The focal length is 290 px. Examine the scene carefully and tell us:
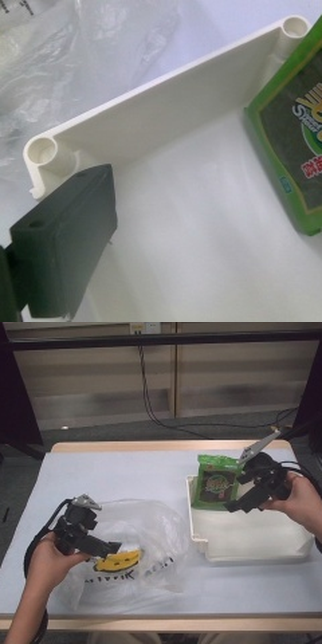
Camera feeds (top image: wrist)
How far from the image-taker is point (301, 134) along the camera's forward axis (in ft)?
0.577

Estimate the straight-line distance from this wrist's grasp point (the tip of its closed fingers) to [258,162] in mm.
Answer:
131

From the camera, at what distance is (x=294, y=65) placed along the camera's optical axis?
163 millimetres

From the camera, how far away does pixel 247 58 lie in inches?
7.48

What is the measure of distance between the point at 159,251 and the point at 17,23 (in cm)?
26.5

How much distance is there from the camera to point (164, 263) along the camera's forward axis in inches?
8.64

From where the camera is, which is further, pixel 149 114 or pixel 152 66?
pixel 152 66

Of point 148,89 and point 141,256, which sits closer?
point 148,89

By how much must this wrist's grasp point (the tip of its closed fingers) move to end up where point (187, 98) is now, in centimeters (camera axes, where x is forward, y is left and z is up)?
(9.2, 0.9, 4.9)

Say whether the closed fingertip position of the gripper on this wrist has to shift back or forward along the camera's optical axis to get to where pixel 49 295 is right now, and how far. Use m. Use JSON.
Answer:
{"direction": "back", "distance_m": 0.040}

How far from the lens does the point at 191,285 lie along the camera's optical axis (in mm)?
211

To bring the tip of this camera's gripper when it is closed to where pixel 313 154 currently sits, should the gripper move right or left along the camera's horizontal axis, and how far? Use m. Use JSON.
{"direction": "right", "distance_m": 0.068}

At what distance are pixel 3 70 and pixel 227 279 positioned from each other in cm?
26.7

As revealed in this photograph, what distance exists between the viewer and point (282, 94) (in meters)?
0.181

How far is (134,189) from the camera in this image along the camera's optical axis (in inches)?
9.47

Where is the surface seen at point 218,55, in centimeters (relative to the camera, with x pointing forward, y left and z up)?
(17.7, -3.5, 6.5)

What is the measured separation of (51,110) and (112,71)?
6.4 centimetres

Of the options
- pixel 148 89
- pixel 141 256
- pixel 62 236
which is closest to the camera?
pixel 62 236

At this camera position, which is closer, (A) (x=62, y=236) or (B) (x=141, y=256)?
(A) (x=62, y=236)

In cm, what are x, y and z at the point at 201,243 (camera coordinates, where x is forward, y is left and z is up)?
(21.9, -3.1, -6.2)

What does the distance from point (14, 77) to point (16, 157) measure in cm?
7.7

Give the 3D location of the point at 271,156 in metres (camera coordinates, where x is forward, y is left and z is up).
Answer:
(0.210, -0.083, 0.004)

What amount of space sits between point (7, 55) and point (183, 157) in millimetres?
191

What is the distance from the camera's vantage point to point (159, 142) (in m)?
0.237

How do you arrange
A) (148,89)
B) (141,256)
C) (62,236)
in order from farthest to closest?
(141,256), (148,89), (62,236)

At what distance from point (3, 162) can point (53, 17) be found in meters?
0.151

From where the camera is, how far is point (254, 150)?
0.233 metres
